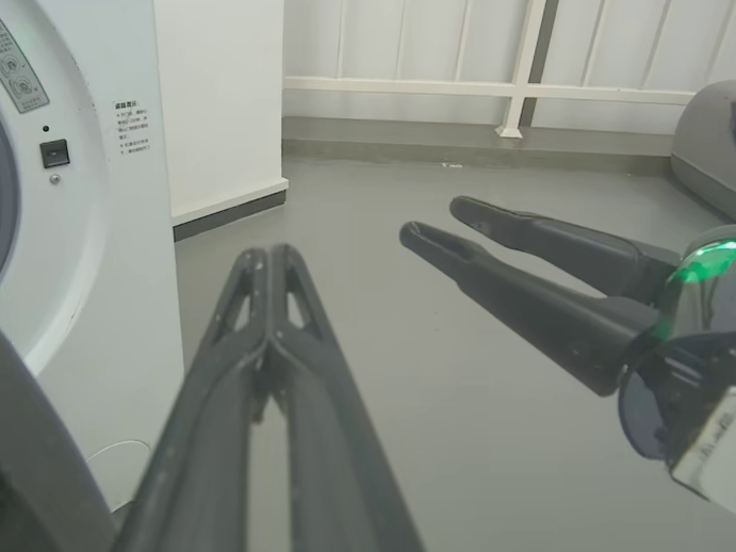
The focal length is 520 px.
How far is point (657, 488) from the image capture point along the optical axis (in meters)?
0.806

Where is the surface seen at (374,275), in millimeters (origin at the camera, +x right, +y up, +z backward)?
(11, 2, -1185)

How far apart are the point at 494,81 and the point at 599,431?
135.7 centimetres

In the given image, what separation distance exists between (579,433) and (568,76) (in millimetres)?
1417

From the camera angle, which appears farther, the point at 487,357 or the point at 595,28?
the point at 595,28

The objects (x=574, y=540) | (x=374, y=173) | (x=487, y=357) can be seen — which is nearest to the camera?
(x=574, y=540)

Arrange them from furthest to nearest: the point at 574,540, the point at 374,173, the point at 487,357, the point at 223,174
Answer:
the point at 374,173 → the point at 223,174 → the point at 487,357 → the point at 574,540

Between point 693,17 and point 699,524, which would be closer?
point 699,524

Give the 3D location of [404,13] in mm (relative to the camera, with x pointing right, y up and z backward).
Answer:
(123, 878, -1703)

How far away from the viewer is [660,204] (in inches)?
65.14

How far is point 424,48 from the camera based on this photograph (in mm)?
1786

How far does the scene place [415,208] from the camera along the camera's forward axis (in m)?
1.477

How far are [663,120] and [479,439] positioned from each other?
164.9 cm

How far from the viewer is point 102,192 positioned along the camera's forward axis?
43.6 centimetres

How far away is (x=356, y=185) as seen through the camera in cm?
159.3

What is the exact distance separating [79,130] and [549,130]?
188.0cm

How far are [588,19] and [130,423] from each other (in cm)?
184.3

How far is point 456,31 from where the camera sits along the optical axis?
175.8 centimetres

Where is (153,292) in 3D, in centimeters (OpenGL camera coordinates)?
(-22.3, -1.8, -52.0)

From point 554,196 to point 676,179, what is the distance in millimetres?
490

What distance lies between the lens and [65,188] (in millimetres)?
418

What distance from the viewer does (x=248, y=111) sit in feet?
3.999

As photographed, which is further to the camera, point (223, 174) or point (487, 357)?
point (223, 174)
